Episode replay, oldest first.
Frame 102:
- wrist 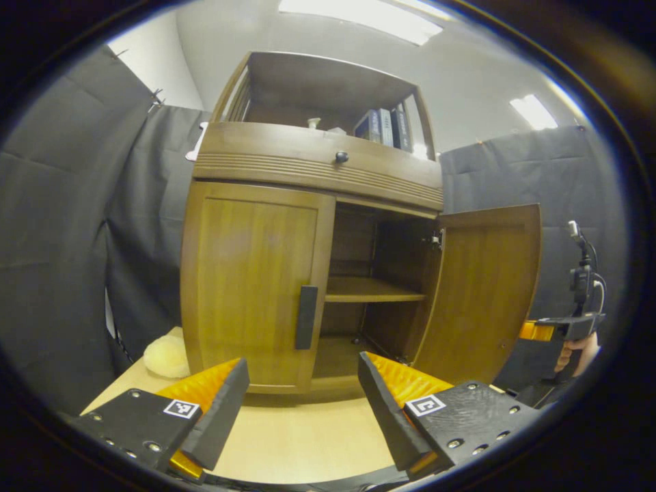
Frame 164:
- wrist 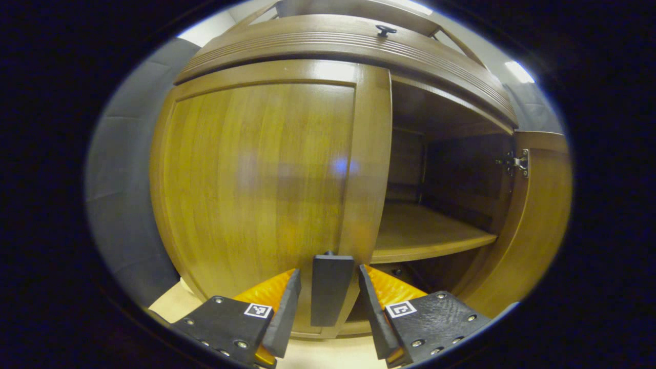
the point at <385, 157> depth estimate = 12.1 cm.
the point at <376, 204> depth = 12.6 cm.
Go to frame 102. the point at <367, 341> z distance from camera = 64.0 cm.
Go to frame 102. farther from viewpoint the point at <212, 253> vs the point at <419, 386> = The point at <212, 253>.
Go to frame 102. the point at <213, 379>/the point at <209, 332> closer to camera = The point at <213, 379>.
